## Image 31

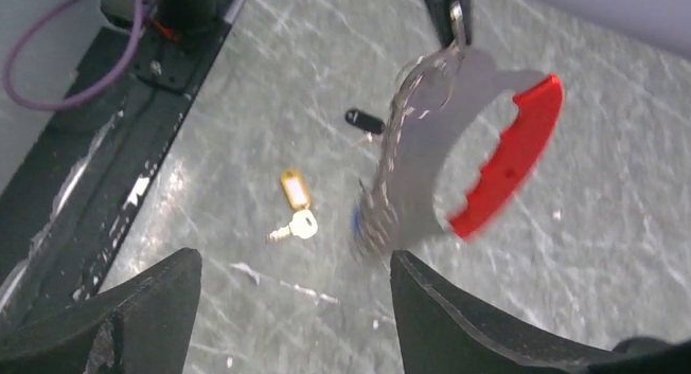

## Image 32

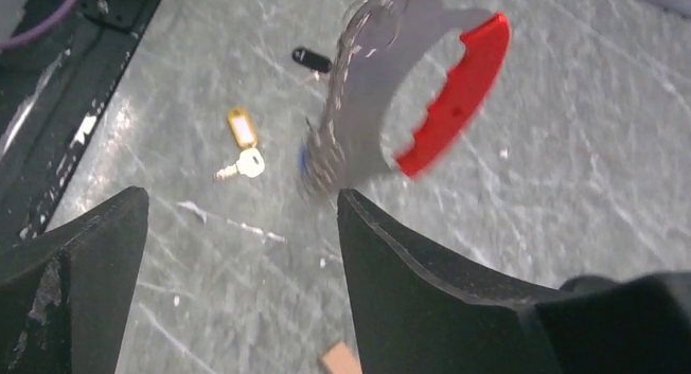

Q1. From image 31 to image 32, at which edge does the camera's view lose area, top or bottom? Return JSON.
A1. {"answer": "top"}

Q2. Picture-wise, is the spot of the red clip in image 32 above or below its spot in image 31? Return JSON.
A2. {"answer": "above"}

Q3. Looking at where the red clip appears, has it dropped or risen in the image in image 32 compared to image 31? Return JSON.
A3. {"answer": "risen"}

